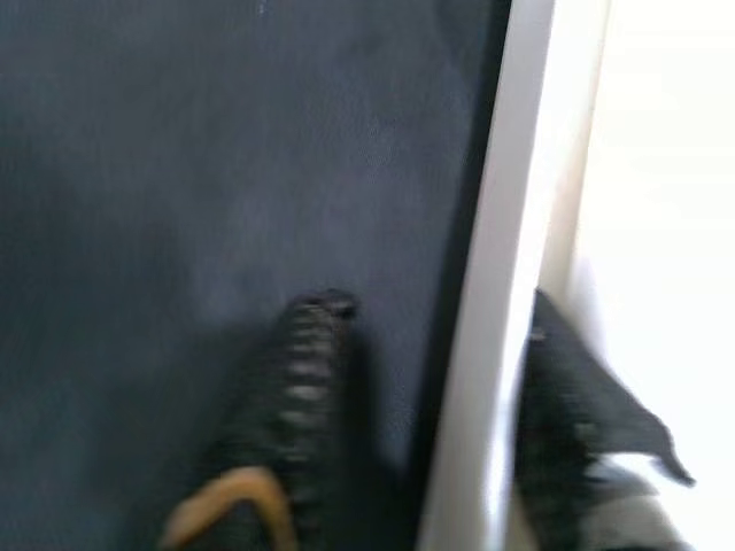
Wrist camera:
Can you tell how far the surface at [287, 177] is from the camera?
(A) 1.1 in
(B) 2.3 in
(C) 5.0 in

(C)

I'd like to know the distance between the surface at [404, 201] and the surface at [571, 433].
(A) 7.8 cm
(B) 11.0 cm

(A)

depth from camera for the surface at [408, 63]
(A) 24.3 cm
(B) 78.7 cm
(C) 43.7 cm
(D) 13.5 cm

(D)

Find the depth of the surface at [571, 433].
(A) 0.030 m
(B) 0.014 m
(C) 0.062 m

(C)

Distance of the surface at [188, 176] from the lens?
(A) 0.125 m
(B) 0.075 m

(A)

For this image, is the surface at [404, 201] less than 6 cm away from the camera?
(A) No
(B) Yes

(A)

